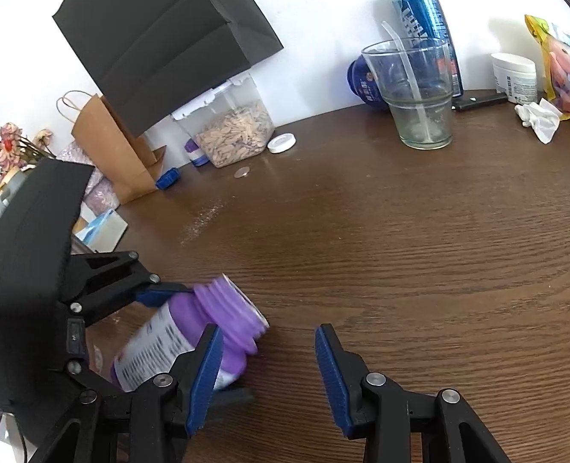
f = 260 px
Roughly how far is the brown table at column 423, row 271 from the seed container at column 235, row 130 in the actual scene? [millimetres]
roughly 306 millimetres
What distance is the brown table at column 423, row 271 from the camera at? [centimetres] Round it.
I'd say 15 centimetres.
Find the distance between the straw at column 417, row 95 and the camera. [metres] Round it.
Somewhere near 0.20 metres.
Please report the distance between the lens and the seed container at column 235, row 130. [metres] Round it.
0.35 metres, roughly.
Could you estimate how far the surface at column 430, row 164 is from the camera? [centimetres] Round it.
The depth is 21 centimetres.
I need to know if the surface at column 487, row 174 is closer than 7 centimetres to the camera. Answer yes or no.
No
